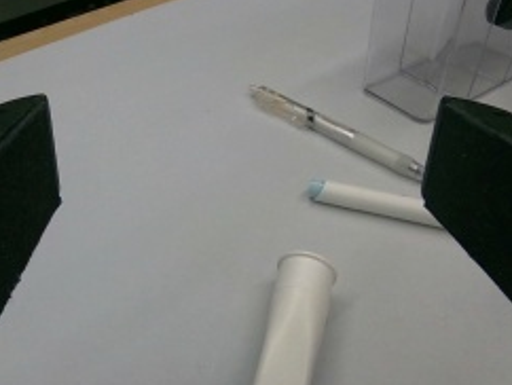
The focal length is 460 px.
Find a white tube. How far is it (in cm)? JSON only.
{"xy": [305, 280], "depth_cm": 19.6}
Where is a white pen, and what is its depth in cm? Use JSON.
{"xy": [280, 104], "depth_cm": 33.3}
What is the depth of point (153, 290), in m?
0.23
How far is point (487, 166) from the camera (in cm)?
8.4
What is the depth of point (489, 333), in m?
0.19
